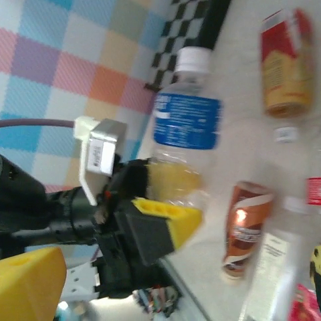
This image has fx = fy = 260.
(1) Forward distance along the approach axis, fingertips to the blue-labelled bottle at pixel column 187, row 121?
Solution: About 149 mm.
